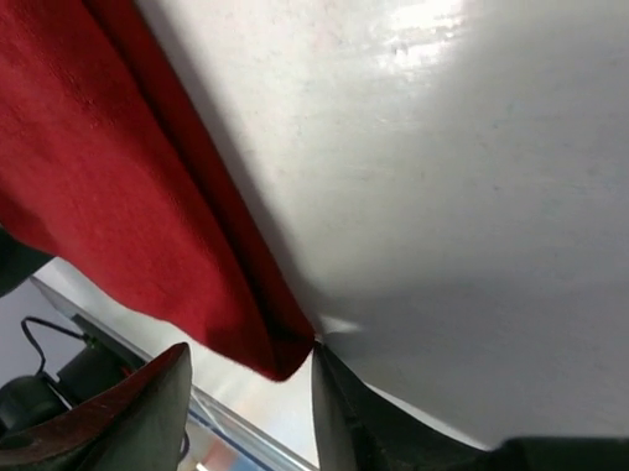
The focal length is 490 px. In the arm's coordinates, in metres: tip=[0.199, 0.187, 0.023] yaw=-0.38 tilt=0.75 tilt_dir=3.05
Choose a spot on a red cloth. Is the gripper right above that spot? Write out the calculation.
Red cloth: at (55, 99)
Going straight down, the gripper lands at: (252, 352)
Gap right in the image ≈ -0.063 m
Gap up in the image ≈ 0.060 m
Image right, in the arm's axes = (cos(yaw), sin(yaw)) = (cos(-0.38), sin(-0.38)) = (0.929, -0.371)
Image up, in the arm's axes = (-sin(yaw), cos(yaw)) = (0.371, 0.929)
Move = gap right × image right + gap up × image up = -0.063 × (0.929, -0.371) + 0.060 × (0.371, 0.929) = (-0.036, 0.079) m
Target = tip + move = (0.199, 0.187) + (-0.036, 0.079) = (0.163, 0.266) m
Distance to move = √((-0.036)² + 0.079²) = 0.087 m
Lined up (within 0.02 m)? 0.087 ≥ 0.02, so no
